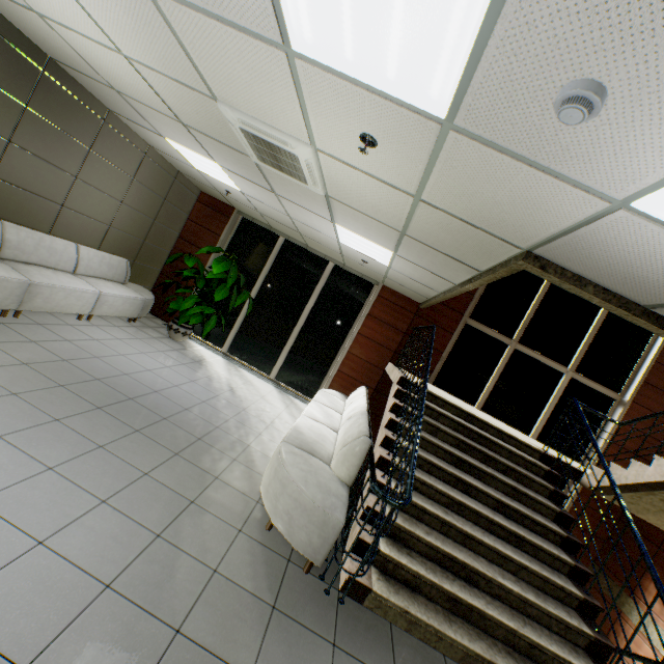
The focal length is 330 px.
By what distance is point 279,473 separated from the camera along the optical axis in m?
3.18

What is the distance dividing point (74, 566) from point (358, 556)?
88.6 inches

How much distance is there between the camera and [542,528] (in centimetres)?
410

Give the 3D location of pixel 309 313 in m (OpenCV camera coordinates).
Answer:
(-0.55, -0.44, 8.13)

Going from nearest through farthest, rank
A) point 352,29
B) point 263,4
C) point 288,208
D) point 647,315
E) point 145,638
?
point 352,29, point 263,4, point 145,638, point 647,315, point 288,208

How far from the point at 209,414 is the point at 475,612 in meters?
3.79

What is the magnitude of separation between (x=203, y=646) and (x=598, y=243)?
347cm

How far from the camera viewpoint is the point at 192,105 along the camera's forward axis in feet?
11.0

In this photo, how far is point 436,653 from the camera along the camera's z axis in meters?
2.76

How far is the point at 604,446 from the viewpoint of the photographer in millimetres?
7328

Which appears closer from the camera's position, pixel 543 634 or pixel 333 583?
pixel 333 583

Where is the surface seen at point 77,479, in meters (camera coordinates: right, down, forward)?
(-2.00, 1.16, 2.60)

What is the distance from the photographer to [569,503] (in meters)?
7.39

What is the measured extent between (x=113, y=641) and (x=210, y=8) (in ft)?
11.6

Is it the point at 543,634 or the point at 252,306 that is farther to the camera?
the point at 252,306

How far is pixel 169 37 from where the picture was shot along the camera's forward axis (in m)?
2.40

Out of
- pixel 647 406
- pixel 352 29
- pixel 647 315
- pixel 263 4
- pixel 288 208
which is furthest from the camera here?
pixel 647 406

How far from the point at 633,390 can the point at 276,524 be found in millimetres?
8311

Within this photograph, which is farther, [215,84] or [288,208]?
[288,208]

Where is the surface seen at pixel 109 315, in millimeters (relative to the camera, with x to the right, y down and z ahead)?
(-4428, -320, 6605)

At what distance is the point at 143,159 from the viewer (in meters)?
6.23

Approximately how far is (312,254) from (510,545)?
662 centimetres

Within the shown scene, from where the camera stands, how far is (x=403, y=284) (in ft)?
21.8
